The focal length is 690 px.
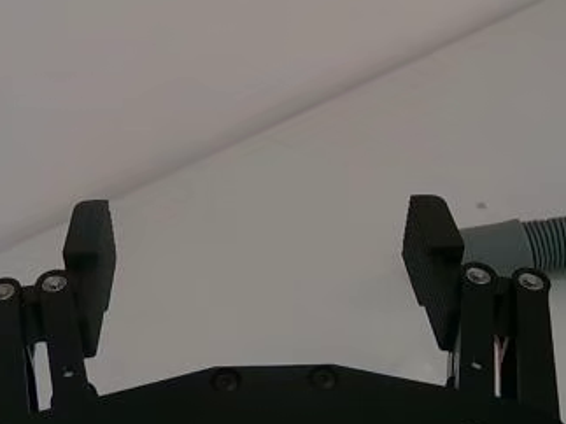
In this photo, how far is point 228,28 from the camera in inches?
17.32

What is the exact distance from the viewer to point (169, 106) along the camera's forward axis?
453 millimetres

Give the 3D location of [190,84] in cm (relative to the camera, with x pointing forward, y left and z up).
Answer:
(45.2, 6.2, 8.5)

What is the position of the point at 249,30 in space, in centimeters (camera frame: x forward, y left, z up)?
(44.7, 2.2, 12.0)

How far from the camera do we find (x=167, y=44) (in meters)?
0.428

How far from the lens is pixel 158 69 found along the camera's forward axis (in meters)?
0.435

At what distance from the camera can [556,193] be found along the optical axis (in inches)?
15.19

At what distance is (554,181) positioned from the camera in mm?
394

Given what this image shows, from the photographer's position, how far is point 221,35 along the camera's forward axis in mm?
441

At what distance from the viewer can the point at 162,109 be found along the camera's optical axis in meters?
0.453

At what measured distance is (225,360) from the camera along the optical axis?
343 mm
